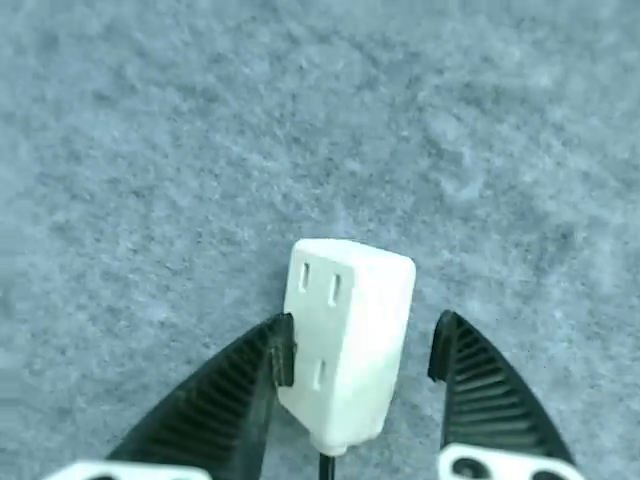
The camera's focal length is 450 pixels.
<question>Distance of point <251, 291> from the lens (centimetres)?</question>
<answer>Approximately 13.4 cm</answer>
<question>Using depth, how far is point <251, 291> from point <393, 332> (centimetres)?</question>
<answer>Approximately 4.6 cm</answer>
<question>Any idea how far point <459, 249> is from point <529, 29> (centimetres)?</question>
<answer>Approximately 6.5 cm</answer>
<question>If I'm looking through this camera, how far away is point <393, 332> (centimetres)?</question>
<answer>Approximately 11.0 cm</answer>
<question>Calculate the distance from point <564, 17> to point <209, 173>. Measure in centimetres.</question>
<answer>Approximately 11.1 cm</answer>
